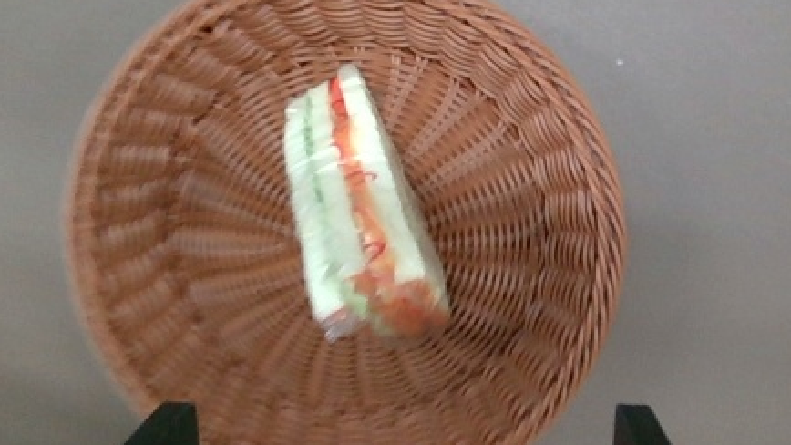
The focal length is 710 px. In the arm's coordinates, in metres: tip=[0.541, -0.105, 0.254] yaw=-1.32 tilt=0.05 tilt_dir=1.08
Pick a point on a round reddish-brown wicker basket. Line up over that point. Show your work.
Round reddish-brown wicker basket: at (181, 243)
Going straight down, the gripper lands at: (455, 221)
Gap right in the image ≈ -0.161 m
Gap up in the image ≈ -0.011 m
Image right, in the arm's axes = (cos(yaw), sin(yaw)) = (cos(-1.32), sin(-1.32)) = (0.248, -0.969)
Image up, in the arm's axes = (-sin(yaw), cos(yaw)) = (0.969, 0.248)
Move = gap right × image right + gap up × image up = -0.161 × (0.248, -0.969) + (-0.011) × (0.969, 0.248) = (-0.051, 0.153) m
Target = tip + move = (0.541, -0.105) + (-0.051, 0.153) = (0.490, 0.048) m
Distance to move = √((-0.051)² + 0.153²) = 0.161 m
Lined up before the move (within 0.02 m)? 0.161 ≥ 0.02, so no
